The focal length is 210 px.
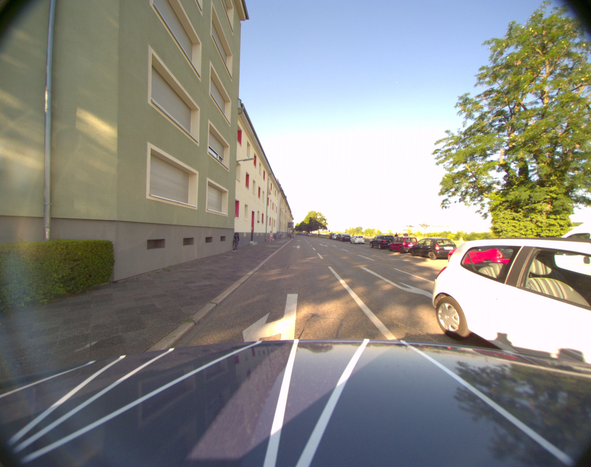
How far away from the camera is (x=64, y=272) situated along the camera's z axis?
404 centimetres

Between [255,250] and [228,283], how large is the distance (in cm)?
1072

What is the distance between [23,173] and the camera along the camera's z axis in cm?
441

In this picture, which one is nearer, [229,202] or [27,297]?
[27,297]

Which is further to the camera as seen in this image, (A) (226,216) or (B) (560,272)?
(A) (226,216)

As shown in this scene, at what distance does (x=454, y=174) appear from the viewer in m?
15.7

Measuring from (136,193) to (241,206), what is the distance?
38.4ft

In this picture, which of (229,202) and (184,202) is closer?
(184,202)

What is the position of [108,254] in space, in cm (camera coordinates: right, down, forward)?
(-456, 45, 503)

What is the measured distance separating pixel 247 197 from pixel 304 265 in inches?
457

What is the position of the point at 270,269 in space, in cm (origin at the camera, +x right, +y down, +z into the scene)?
(-121, 154, 951)

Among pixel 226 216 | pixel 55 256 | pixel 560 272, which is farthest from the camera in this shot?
pixel 226 216

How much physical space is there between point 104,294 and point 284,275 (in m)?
5.16

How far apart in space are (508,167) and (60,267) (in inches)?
860

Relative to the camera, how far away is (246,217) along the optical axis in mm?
19831

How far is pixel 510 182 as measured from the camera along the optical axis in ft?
48.1

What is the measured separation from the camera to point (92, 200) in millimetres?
5032

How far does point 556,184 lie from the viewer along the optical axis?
503 inches

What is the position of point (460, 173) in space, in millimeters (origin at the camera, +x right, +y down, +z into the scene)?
(12951, -4899, 16405)

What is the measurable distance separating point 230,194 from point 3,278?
11184 millimetres

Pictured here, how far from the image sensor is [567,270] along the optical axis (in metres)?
1.85

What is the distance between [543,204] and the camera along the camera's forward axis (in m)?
13.6

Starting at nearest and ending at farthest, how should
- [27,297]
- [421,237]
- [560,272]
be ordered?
[560,272]
[27,297]
[421,237]
